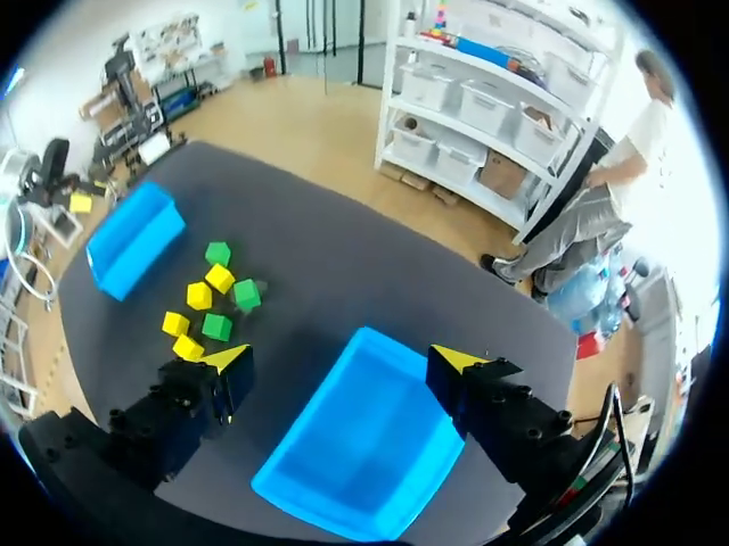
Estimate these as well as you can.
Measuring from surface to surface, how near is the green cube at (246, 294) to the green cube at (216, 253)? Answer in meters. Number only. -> 0.054
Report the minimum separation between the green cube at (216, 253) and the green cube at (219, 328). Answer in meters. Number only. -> 0.087
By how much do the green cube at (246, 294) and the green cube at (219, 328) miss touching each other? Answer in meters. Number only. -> 0.023
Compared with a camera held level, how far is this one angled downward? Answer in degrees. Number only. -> 61
